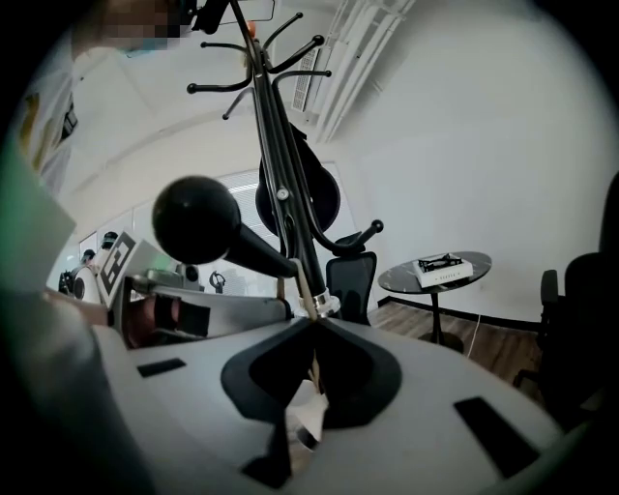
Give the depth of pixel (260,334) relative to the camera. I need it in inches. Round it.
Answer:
3
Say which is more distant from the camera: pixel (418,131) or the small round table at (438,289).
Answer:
pixel (418,131)
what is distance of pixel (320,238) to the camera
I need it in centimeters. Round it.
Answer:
17
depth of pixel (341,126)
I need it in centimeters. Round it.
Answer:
196
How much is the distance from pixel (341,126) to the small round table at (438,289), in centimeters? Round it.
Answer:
258
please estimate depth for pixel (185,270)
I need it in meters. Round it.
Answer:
0.13
